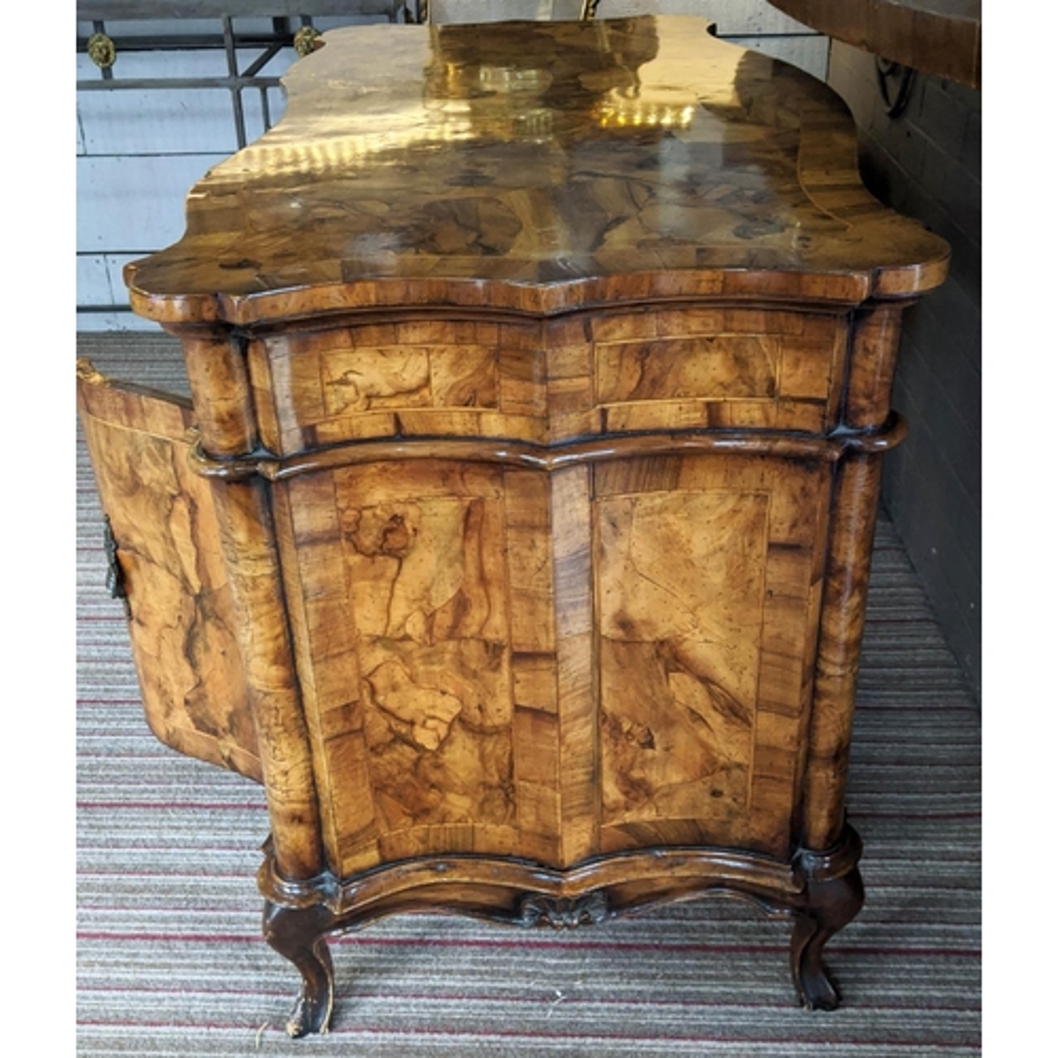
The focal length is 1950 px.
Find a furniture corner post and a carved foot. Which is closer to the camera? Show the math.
Furniture corner post: at (257, 599), depth ~ 158.9 cm
Carved foot: at (817, 934), depth ~ 176.1 cm
Comparison: 158.9 < 176.1
Answer: furniture corner post
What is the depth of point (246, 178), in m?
1.693
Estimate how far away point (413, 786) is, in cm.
169.5
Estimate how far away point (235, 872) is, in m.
2.030
